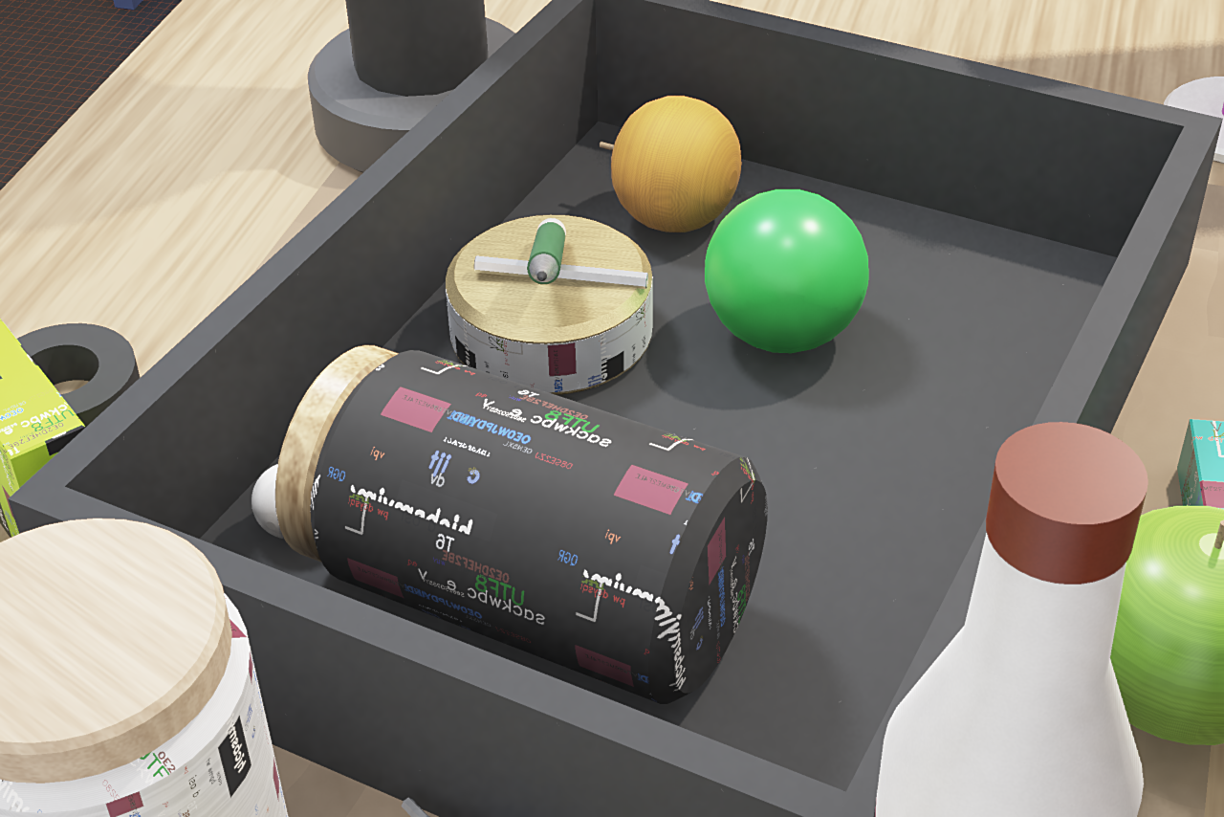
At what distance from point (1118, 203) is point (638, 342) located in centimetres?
22.1

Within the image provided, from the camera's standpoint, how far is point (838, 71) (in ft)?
2.642

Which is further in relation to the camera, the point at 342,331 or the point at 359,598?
the point at 342,331

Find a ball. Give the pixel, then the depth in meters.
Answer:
(786, 271), 0.704 meters

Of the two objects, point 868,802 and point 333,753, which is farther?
point 333,753

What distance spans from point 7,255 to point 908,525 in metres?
0.428

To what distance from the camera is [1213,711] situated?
55.9 cm

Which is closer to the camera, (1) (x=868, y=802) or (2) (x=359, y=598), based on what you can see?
(1) (x=868, y=802)

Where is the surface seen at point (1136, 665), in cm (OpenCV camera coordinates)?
(16.4, 8.0, 56.3)

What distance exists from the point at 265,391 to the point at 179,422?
0.052 meters

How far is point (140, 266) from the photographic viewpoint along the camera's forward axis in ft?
2.664

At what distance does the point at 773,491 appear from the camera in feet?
2.257

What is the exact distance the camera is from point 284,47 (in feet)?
3.139

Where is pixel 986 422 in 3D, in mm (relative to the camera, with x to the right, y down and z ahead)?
(148, 5, 715)

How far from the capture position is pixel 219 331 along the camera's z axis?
65.2 centimetres

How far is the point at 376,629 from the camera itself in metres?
0.542

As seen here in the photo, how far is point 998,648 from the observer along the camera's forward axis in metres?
0.381

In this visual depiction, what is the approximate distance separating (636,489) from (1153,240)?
9.66 inches
